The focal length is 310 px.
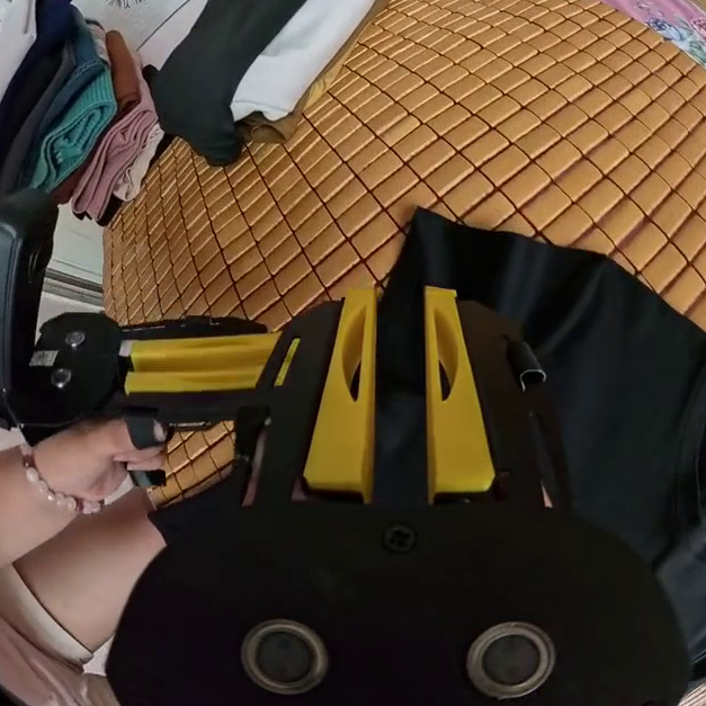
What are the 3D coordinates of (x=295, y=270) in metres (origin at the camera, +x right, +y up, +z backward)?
(-0.053, 0.072, -0.275)

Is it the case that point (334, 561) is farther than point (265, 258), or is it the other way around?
point (265, 258)

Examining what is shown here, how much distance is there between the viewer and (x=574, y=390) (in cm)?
17.9

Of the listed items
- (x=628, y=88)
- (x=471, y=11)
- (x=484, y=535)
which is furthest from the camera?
(x=471, y=11)

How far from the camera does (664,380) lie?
149 millimetres

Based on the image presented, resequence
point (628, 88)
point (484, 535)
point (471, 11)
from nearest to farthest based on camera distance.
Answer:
point (484, 535)
point (628, 88)
point (471, 11)

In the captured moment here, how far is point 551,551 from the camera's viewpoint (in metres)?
0.043

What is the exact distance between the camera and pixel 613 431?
16.5 centimetres

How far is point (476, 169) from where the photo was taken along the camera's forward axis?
0.212 m

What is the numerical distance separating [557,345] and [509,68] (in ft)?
0.909

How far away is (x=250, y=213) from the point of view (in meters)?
0.306

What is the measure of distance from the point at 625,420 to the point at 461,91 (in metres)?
0.317

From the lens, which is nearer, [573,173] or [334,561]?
[334,561]

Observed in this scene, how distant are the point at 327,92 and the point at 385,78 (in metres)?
0.073

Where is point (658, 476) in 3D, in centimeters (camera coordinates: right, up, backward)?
(20.3, -10.1, -14.7)

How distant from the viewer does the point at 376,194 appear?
9.70 inches

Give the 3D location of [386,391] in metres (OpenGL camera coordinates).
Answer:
(0.024, -0.029, -0.234)

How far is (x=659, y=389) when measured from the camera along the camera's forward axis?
0.151 m

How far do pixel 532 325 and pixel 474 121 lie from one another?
18.9 centimetres

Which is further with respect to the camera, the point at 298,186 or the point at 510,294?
the point at 298,186

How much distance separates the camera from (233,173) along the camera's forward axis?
327 millimetres

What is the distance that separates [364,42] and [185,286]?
379 mm

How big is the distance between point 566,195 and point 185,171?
479 millimetres
